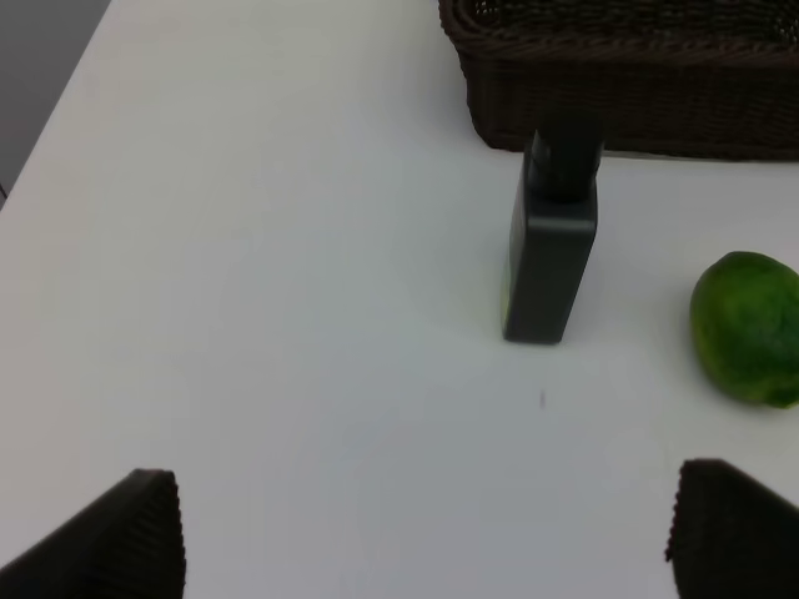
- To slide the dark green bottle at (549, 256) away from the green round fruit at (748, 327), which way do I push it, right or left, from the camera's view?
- Left.
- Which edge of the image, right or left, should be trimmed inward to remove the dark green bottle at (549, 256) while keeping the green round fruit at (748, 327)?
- Left.
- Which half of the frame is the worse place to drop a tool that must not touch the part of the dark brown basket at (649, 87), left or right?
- Right.
